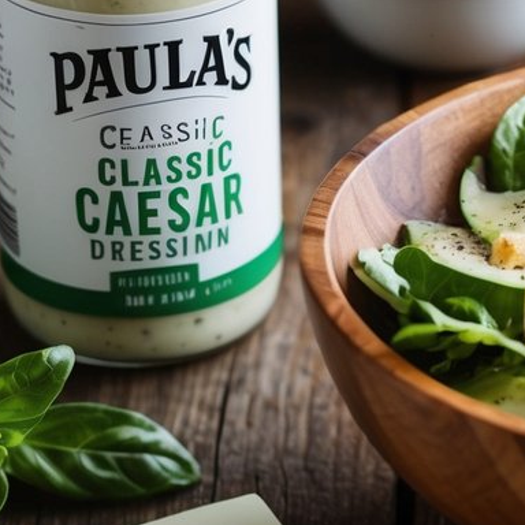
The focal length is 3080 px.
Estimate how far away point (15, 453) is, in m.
0.789
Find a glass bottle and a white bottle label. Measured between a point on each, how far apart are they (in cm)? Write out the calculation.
Glass bottle: at (130, 14), depth ≈ 79.1 cm
White bottle label: at (138, 152), depth ≈ 79.9 cm
Offset in the image plane ≈ 3.6 cm
Depth offset = 79.9 - 79.1 = 0.8 cm
Straight-line distance = √(offset in the image plane² + depth offset²) = √(3.6² + 0.8²) = 3.7 cm
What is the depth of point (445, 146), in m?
0.816
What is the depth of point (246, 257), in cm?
82.9
